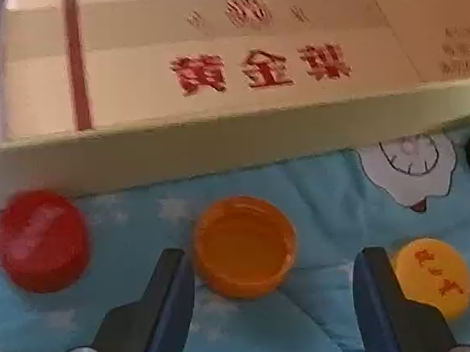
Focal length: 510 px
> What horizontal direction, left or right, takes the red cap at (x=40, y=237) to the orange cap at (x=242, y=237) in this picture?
Right
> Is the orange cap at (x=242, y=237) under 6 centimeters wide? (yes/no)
Yes
